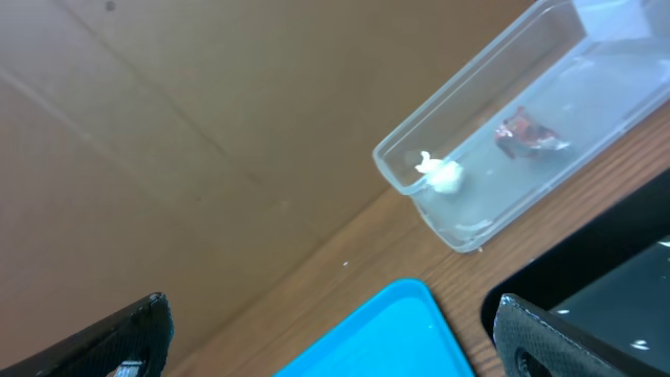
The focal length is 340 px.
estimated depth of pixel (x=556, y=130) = 381 millimetres.
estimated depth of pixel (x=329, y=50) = 548 millimetres.
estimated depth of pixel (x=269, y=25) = 529 millimetres.
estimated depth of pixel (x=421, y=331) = 337 millimetres.
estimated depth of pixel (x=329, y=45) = 546 millimetres.
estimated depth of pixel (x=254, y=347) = 571 millimetres.
